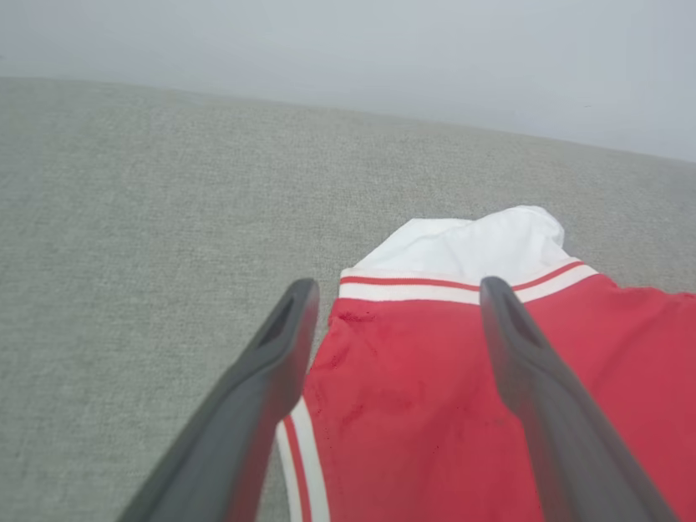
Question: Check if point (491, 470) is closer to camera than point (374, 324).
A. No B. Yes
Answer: B

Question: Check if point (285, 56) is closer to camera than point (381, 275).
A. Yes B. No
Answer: B

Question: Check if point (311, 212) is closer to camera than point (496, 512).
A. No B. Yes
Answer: A

